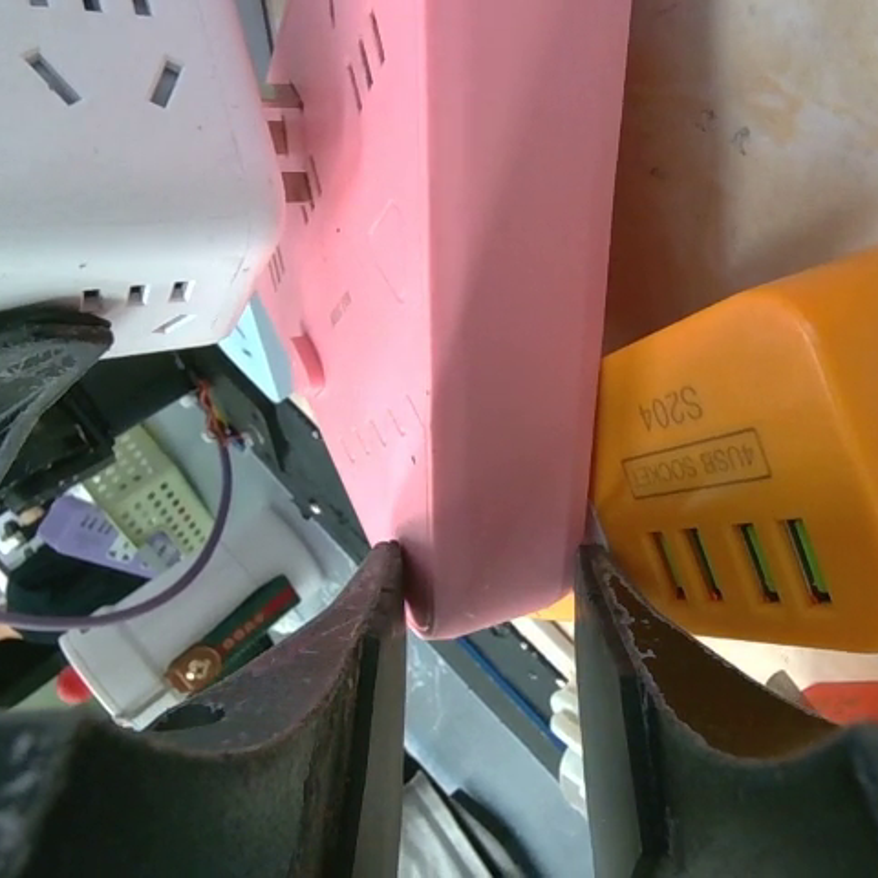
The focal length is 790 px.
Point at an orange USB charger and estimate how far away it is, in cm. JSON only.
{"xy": [818, 485], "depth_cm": 9.8}
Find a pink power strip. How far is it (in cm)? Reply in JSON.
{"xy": [447, 117], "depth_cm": 9.8}
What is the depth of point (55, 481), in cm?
41.2
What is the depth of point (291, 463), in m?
0.454
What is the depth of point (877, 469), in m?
0.092
